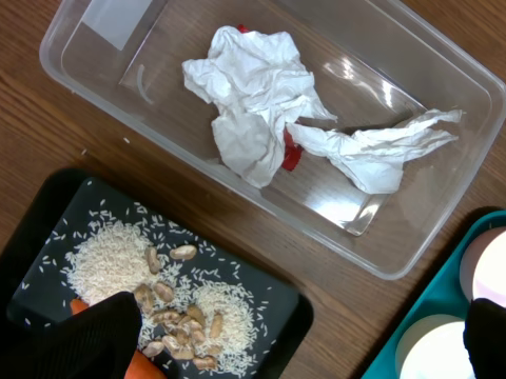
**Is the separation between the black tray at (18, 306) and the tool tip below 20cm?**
Nope

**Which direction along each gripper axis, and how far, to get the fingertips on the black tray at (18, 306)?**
Left: 27.8cm, down: 17.6cm, forward: 17.5cm

